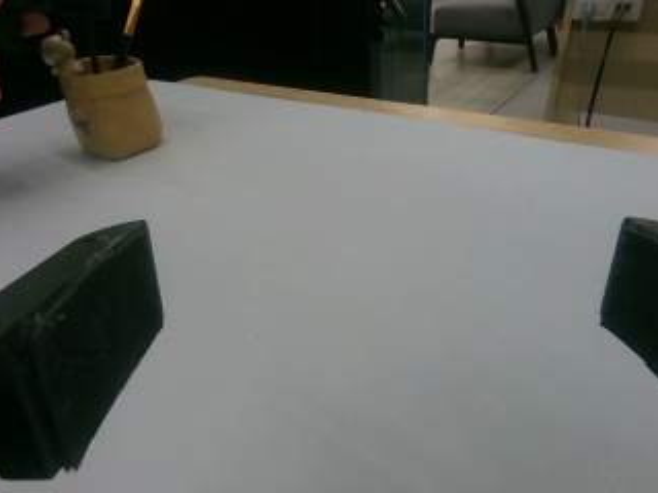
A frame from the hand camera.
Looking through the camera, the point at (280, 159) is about 16in away.
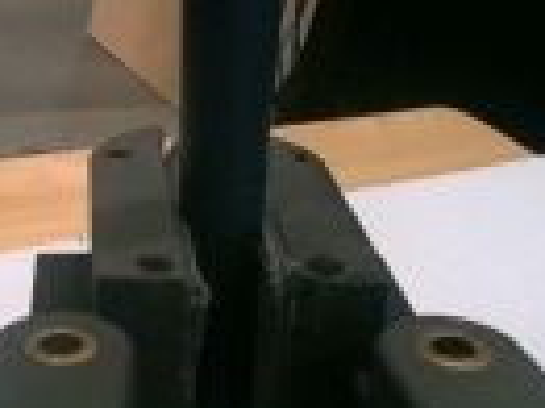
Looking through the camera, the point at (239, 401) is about 4in away.
